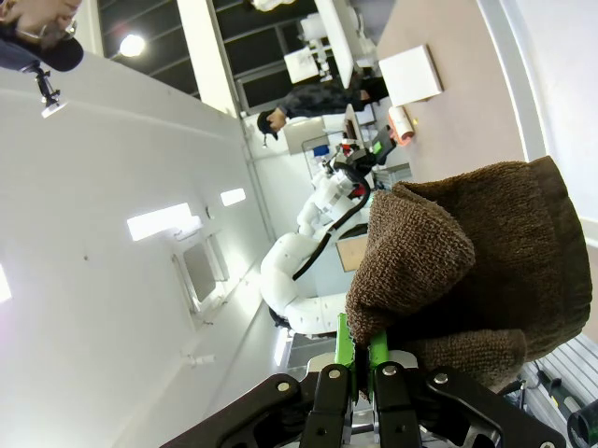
**Let me know the depth of the spot at pixel [329, 135]. A rough figure will do.**
5.9 m

**Find the depth of the spot at pixel [236, 162]. A rough figure will do.**
5.5 m

**whats closer to the camera the spot at pixel [314, 36] or the spot at pixel [295, 41]**
the spot at pixel [314, 36]

**Looking at this photo, would you say the spot at pixel [155, 149] is nearer to the camera than the spot at pixel [414, 169]? Write 1 for yes and 0 for no.**
0

**How far is the spot at pixel [450, 58] from me, looking through this camera? A rough figure will do.**
0.5 m

**Estimate the distance that separates the spot at pixel [450, 58] and the spot at pixel [155, 149]. A rough figure will do.**
3.1 m

